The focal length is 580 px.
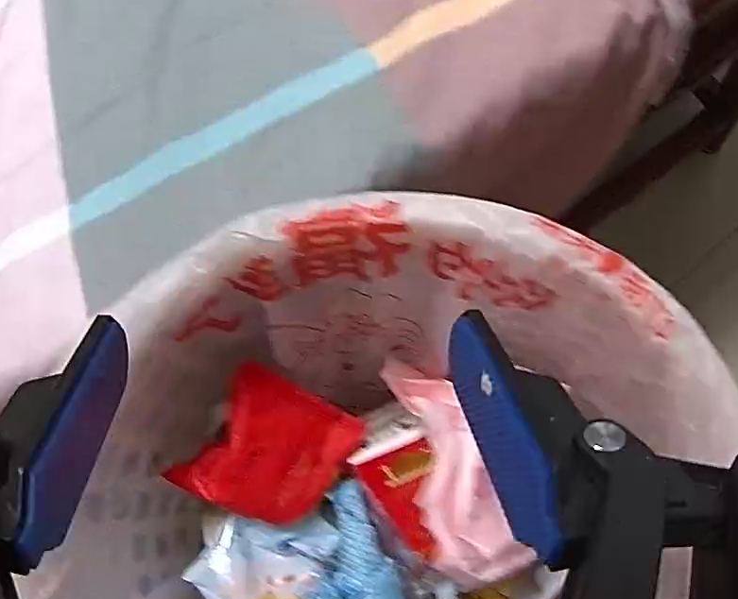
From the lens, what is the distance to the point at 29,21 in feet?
0.932

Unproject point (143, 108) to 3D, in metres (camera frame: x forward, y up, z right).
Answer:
(0.245, 0.087, -0.105)

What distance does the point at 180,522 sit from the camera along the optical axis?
0.911ft

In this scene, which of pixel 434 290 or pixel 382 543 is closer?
pixel 434 290

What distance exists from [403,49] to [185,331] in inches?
5.71

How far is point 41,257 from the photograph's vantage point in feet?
0.774

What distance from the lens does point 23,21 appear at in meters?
0.285

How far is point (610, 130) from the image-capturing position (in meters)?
0.249

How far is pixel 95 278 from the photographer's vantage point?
228 millimetres

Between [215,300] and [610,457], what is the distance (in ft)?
0.553

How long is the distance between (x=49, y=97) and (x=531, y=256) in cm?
25.1

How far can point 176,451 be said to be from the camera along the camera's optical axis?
0.857 feet

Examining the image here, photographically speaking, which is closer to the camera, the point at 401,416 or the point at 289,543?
the point at 289,543

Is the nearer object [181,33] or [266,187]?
[266,187]

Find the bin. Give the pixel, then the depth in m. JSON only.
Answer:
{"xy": [661, 308], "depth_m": 0.173}

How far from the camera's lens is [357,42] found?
0.759ft

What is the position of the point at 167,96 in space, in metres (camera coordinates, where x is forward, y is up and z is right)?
(0.245, 0.092, -0.092)

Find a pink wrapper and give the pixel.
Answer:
(458, 497)

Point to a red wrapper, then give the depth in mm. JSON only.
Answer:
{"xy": [279, 445], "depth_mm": 258}

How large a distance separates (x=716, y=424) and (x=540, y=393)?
0.360 ft
